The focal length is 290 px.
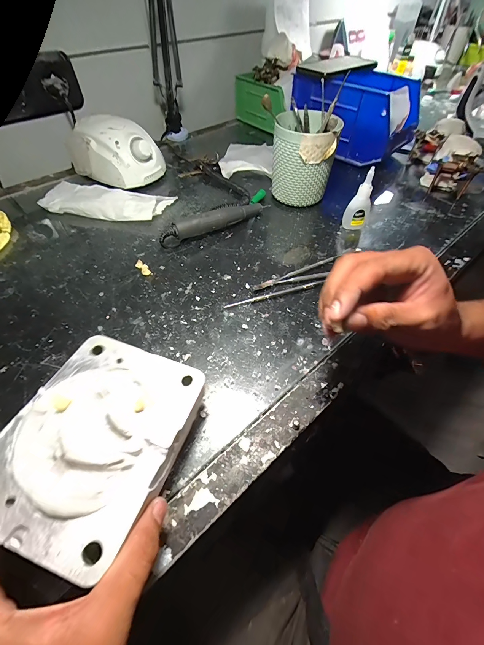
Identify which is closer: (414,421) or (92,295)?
(92,295)

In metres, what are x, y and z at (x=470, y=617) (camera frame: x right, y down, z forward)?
(0.134, 0.173, 0.169)

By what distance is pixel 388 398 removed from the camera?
1.08m

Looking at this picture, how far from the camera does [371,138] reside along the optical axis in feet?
1.68

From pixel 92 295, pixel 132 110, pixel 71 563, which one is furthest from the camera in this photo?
pixel 132 110

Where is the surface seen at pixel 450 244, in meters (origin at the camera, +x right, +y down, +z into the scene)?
(0.301, -0.112, 0.415)

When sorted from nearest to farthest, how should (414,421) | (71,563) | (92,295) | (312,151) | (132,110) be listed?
(71,563), (92,295), (312,151), (132,110), (414,421)

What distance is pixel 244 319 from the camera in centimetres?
32.9

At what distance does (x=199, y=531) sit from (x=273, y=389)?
0.416 ft

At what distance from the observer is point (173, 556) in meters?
0.20

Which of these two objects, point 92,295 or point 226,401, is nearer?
point 226,401

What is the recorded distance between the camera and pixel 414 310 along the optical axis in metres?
0.20

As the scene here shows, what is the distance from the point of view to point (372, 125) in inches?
19.84

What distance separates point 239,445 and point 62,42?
3.029 feet

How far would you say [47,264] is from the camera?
38.3cm

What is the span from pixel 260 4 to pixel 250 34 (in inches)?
2.40

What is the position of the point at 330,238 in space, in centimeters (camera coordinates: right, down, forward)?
(13.0, -12.4, 42.2)

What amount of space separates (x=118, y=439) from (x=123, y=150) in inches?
17.95

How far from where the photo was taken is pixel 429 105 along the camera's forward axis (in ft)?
2.70

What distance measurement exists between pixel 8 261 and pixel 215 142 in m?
0.51

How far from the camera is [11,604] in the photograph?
13.3cm

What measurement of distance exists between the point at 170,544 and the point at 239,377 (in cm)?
13.9

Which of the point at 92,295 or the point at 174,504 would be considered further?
the point at 92,295
